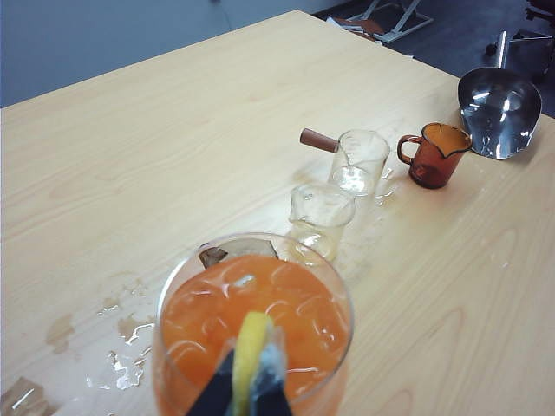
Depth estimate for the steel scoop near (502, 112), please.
It's 59.6 centimetres away.
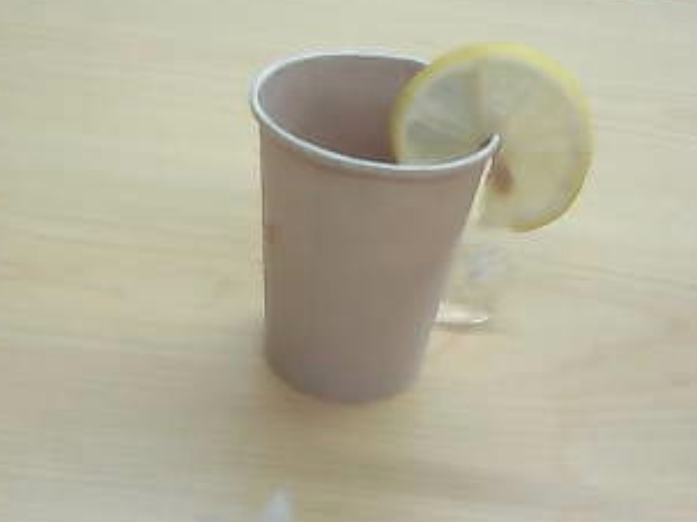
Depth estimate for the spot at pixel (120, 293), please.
It's 36.8 centimetres away.
